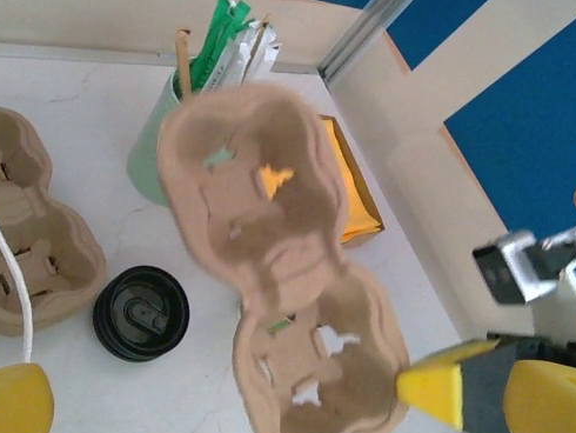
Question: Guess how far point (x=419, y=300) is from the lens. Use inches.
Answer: Point (x=419, y=300) sits about 29.3 inches away.

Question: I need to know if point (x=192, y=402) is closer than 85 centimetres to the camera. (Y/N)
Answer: Y

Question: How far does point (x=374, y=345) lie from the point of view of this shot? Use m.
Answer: 0.274 metres, roughly.

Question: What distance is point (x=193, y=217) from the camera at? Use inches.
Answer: About 9.0 inches from the camera.

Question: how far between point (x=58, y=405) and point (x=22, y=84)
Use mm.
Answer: About 373 millimetres apart.

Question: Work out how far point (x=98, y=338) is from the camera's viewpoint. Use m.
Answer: 0.430 metres.

